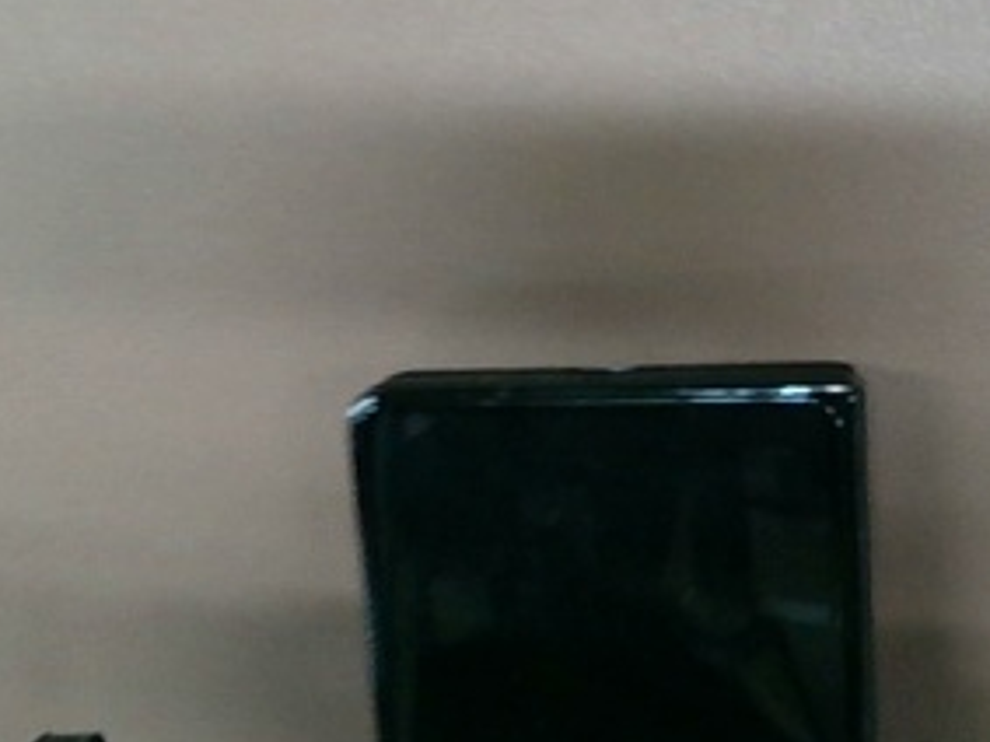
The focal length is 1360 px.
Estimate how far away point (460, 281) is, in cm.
18.9
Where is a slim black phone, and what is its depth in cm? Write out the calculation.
Location: (613, 561)
Opposite edges: (380, 736), (870, 720)
Size in the image = √((870 - 380)² + (736 - 720)²) = 490 px
Physical size ≈ 6.3 cm
Distance from the camera = focal length × physical size / size in the image = 1360 × 6.3 / 490 = 17.5 cm
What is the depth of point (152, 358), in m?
0.20
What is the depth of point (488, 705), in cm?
17.2
